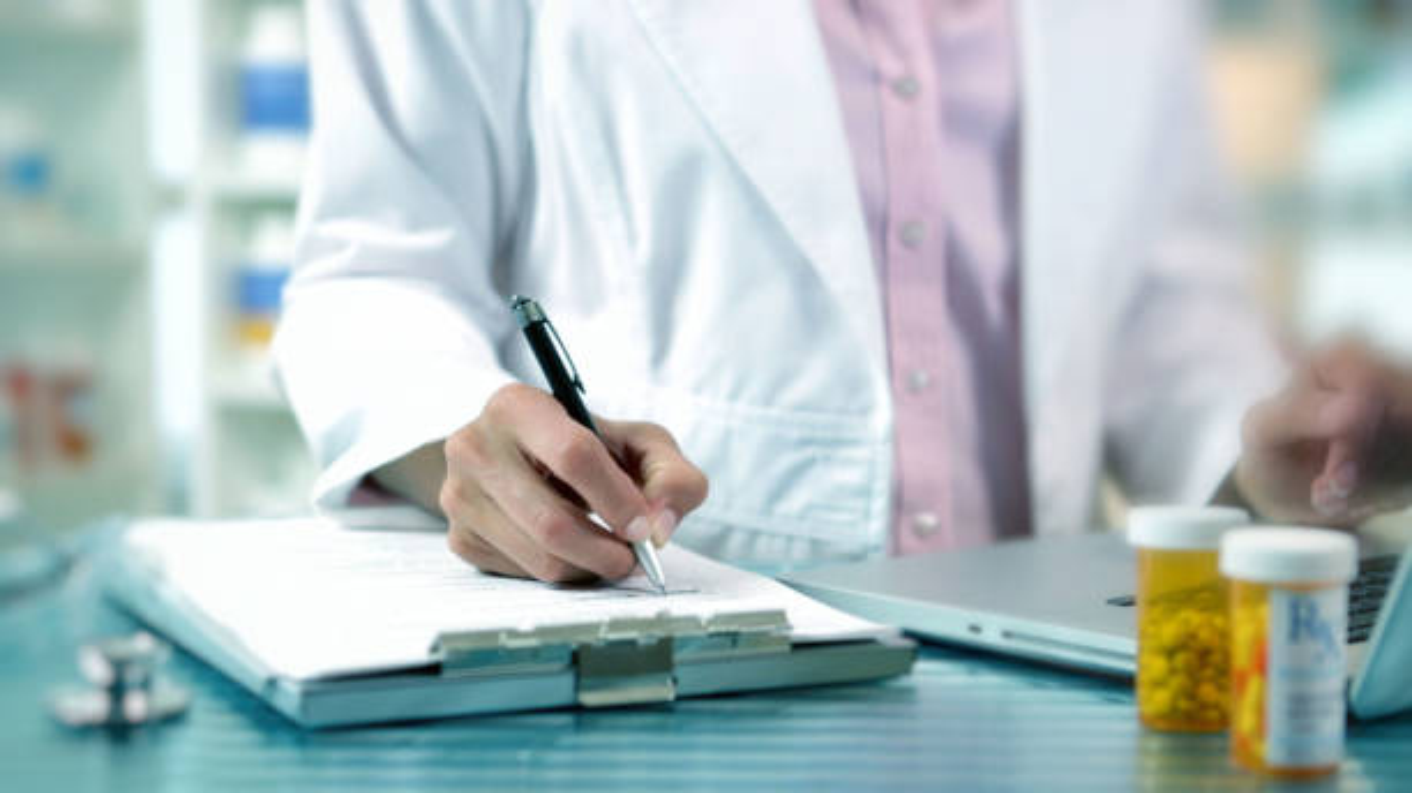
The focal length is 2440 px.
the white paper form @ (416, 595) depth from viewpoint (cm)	96.5
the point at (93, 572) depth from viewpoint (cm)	114.5
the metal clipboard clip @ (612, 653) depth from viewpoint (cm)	89.1
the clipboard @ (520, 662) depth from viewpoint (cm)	88.2
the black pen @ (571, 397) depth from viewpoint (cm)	103.1
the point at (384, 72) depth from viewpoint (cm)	127.5
